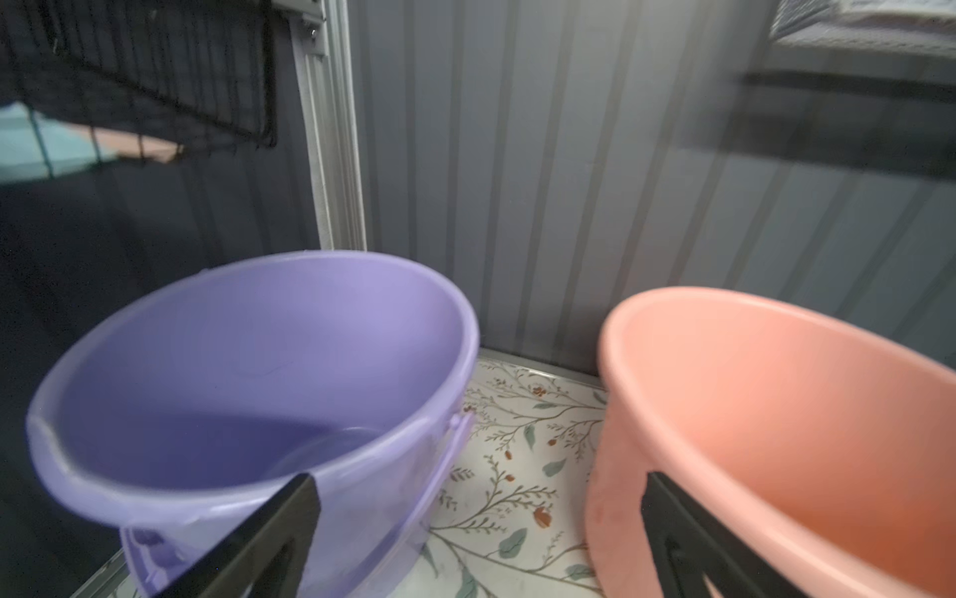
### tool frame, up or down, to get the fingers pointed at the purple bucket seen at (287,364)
down

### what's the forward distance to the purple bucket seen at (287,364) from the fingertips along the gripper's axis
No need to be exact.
0.18 m

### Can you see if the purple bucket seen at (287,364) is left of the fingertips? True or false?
true

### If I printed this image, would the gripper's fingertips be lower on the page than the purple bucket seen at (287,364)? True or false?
true

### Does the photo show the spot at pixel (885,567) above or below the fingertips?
below

